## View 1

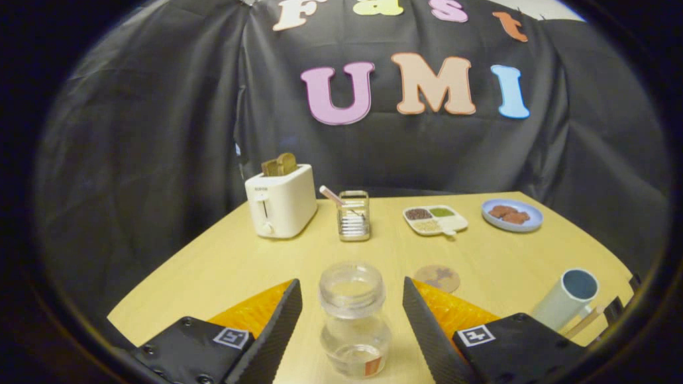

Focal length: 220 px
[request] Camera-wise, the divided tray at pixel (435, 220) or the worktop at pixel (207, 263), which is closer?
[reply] The worktop.
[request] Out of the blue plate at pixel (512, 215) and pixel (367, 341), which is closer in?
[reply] Pixel (367, 341).
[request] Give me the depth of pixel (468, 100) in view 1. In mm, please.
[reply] 703mm.
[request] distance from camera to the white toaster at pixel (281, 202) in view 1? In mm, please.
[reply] 456mm.
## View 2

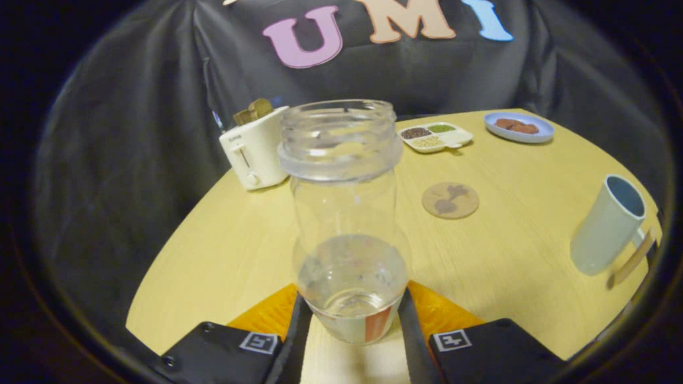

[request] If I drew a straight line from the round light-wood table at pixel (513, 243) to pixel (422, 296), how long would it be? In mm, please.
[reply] 169mm.
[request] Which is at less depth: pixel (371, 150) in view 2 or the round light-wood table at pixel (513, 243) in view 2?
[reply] Pixel (371, 150) in view 2.
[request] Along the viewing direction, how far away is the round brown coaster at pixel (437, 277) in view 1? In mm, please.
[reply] 321mm.
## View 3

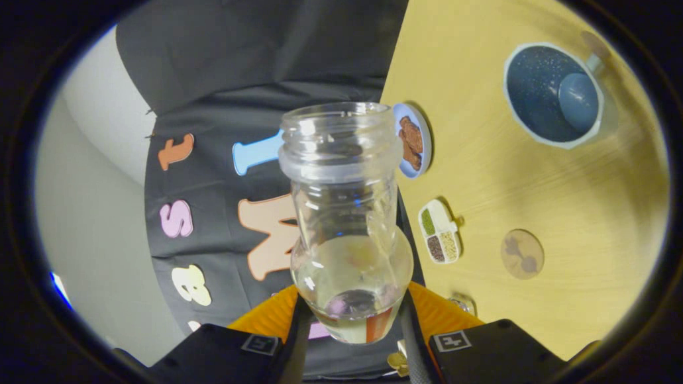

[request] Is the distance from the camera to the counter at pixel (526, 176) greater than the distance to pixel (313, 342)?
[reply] No.
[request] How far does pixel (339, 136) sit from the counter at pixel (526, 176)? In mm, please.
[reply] 255mm.
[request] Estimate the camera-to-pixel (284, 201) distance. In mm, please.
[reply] 832mm.
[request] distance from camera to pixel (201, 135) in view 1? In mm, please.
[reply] 660mm.
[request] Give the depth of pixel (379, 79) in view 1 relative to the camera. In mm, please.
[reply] 720mm.
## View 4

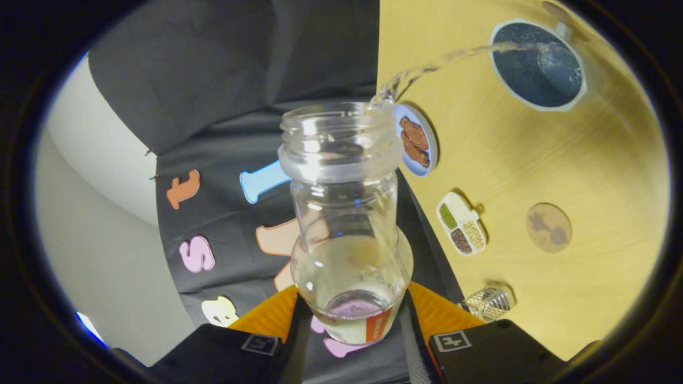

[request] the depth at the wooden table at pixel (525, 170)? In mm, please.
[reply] 210mm.
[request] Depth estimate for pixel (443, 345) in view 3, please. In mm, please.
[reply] 56mm.
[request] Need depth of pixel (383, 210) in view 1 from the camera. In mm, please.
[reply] 632mm.
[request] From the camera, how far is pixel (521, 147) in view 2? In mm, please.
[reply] 364mm.
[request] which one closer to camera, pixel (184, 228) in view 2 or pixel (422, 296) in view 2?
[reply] Pixel (422, 296) in view 2.
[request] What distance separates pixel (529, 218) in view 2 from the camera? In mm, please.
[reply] 206mm.
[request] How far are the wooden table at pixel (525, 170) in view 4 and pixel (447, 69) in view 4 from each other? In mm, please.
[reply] 223mm.
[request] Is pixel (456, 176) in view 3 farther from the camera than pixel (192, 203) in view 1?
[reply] No.
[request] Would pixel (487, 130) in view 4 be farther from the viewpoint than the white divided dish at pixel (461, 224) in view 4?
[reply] No.
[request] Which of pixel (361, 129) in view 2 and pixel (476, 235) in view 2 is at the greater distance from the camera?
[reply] Pixel (476, 235) in view 2.
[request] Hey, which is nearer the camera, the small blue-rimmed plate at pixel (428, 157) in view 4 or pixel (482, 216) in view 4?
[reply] Pixel (482, 216) in view 4.
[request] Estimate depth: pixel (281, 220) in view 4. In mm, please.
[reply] 857mm.
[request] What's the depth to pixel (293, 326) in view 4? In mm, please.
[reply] 85mm.
